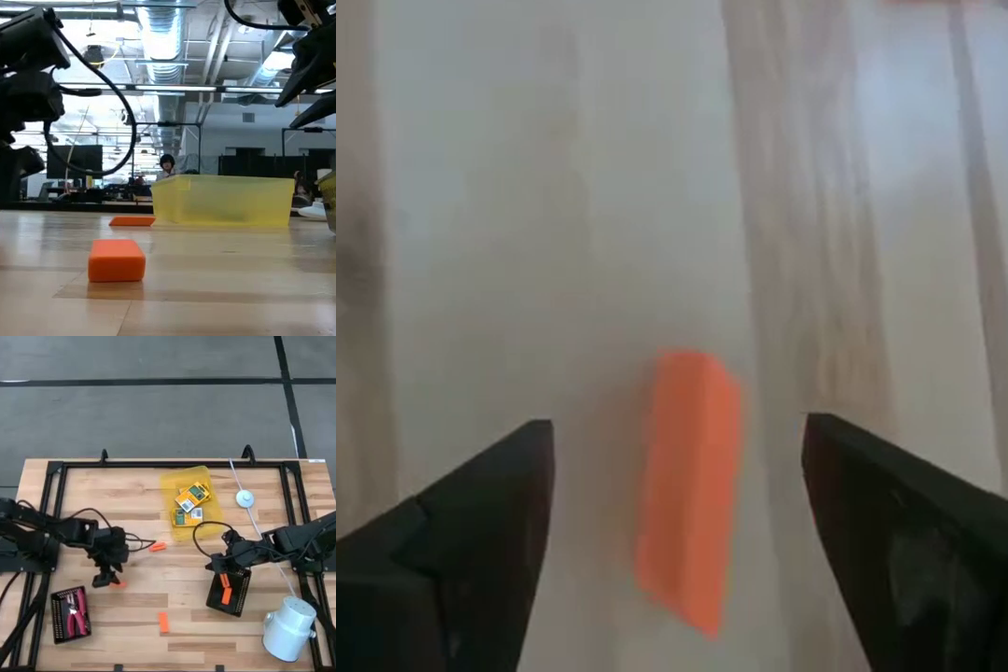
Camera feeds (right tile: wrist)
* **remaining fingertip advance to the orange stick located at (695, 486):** 2.2cm
